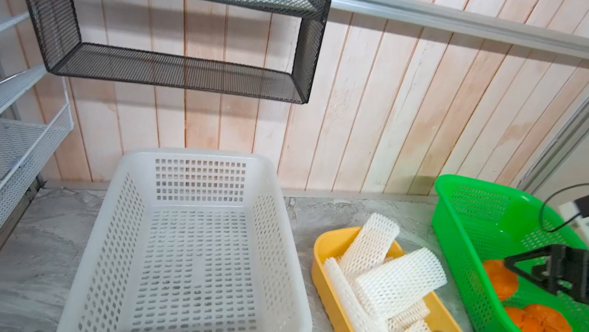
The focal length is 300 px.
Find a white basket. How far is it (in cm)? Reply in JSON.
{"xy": [187, 278], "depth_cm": 46.6}
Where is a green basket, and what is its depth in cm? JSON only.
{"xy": [486, 215], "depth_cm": 67.7}
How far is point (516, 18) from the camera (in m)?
0.55
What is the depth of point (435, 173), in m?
0.75
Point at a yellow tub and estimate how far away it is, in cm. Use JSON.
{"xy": [332, 243], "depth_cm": 51.6}
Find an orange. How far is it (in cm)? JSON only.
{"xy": [504, 278], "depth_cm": 49.9}
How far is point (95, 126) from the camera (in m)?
0.55
